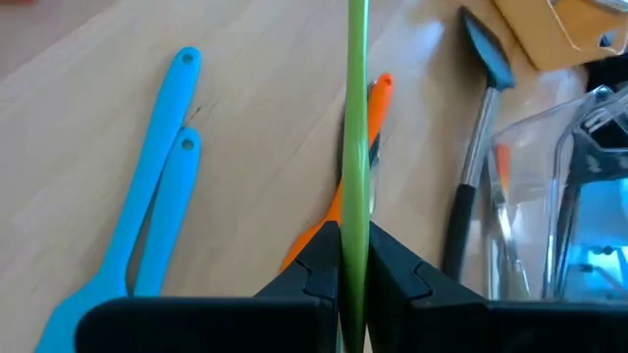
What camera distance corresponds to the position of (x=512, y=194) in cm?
29.9

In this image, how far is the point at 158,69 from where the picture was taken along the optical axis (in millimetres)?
176

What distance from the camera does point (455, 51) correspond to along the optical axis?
11.77 inches

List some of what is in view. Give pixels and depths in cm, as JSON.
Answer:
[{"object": "green spatula", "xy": [355, 147], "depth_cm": 8.8}]

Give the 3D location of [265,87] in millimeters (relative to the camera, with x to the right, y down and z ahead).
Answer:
(-33, -59, 205)

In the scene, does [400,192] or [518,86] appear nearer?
[400,192]

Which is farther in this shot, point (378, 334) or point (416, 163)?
point (416, 163)

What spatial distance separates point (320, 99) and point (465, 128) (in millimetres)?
151

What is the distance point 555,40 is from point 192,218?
1.302ft

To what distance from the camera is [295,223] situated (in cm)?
20.3

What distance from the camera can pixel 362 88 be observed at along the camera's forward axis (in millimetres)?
94

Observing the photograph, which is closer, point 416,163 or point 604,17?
point 416,163

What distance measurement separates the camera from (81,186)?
0.15 m

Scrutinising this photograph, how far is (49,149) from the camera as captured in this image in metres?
0.15

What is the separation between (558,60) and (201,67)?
0.38 metres

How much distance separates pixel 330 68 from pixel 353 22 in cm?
13.4

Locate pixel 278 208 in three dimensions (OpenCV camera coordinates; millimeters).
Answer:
(-24, 18, 199)

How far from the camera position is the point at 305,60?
0.725 feet
